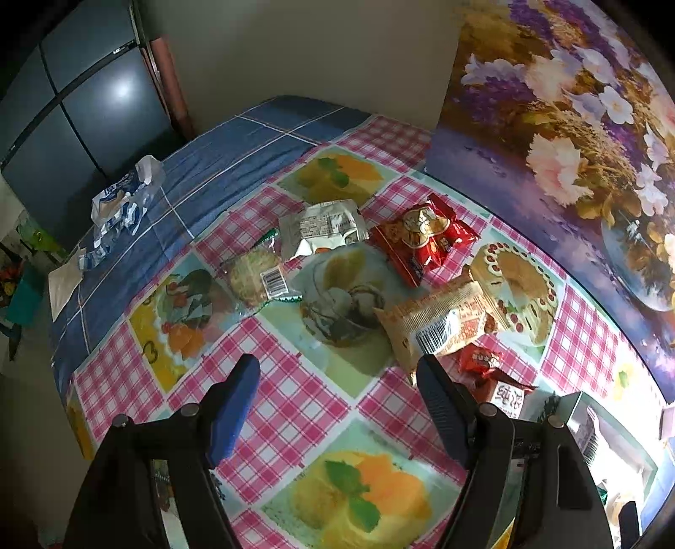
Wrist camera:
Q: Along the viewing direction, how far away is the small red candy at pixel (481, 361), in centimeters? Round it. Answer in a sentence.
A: From where the picture was taken, the small red candy at pixel (481, 361) is about 18 centimetres away.
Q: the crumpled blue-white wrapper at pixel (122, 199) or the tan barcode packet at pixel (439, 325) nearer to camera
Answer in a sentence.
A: Comparing the crumpled blue-white wrapper at pixel (122, 199) with the tan barcode packet at pixel (439, 325), the nearer to the camera is the tan barcode packet.
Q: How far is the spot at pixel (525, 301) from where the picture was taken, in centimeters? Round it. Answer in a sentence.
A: The spot at pixel (525, 301) lies at roughly 21 centimetres from the camera.
